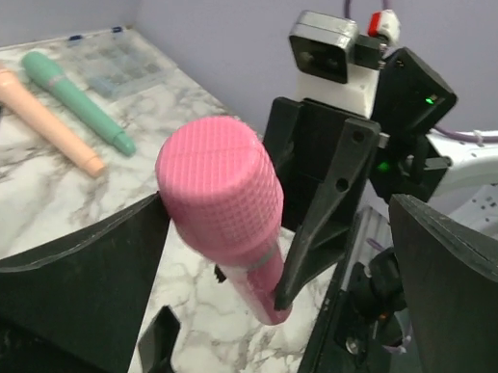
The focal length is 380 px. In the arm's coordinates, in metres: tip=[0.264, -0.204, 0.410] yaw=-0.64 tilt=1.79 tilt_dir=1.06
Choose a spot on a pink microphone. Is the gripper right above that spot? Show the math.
Pink microphone: pixel (220, 186)
Where the gripper would land: (280, 206)
Error right in the picture: about -0.028 m
Error up in the picture: about -0.019 m (measured parallel to the ground, though from here the point appears above the landing spot)
Picture right, in the arm's axes = (cos(yaw), sin(yaw)) = (cos(-0.64), sin(-0.64)) = (0.802, -0.597)
Picture up, in the arm's axes = (-sin(yaw), cos(yaw)) = (0.597, 0.802)
Move = error right * picture right + error up * picture up = -0.028 * (0.802, -0.597) + (-0.019) * (0.597, 0.802) = (-0.034, 0.001) m
Goal = tip + move = (0.264, -0.204) + (-0.034, 0.001) = (0.230, -0.203) m
Distance to move = sqrt((-0.034)^2 + 0.001^2) = 0.034 m
Lined up (within 0.02 m)? 0.034 >= 0.02, so no
